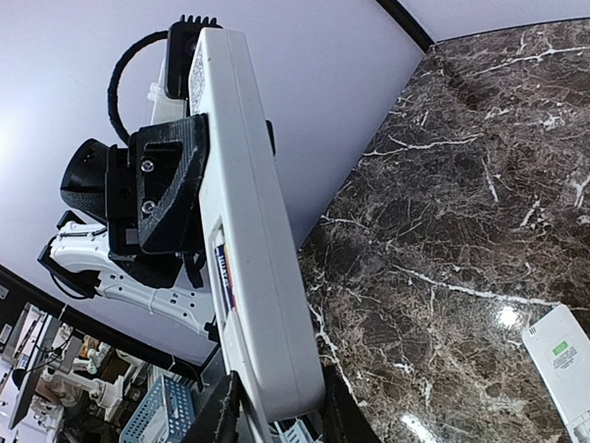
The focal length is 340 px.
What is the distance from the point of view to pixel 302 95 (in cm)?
67.7

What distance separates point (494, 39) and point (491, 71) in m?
0.102

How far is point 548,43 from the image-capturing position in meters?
0.397

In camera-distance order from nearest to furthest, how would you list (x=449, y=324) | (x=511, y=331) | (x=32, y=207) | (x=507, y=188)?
(x=511, y=331)
(x=449, y=324)
(x=507, y=188)
(x=32, y=207)

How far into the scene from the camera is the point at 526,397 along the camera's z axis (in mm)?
233

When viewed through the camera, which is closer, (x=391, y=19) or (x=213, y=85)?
(x=213, y=85)

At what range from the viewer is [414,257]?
450mm

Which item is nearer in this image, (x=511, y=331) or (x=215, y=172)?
(x=215, y=172)

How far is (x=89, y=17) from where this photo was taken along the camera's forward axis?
0.481m

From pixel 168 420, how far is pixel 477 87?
0.861 m

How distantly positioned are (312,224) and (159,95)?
583mm

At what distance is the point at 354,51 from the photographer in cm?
69.5

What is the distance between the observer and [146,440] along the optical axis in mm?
664

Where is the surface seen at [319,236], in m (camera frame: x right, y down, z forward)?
(0.050, 0.030, 0.669)

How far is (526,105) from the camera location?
0.397 meters

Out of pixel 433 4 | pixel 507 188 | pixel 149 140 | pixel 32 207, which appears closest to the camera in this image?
pixel 149 140

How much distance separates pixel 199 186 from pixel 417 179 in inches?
18.54

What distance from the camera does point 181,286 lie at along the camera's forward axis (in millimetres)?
482

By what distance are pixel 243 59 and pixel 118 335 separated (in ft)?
2.340

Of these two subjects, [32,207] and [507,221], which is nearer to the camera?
[507,221]

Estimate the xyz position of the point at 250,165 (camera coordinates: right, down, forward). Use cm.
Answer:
(-1.4, -1.8, 10.3)

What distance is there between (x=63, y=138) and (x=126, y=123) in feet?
0.437

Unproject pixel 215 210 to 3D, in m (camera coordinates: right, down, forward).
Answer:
(-0.025, -0.004, 0.105)
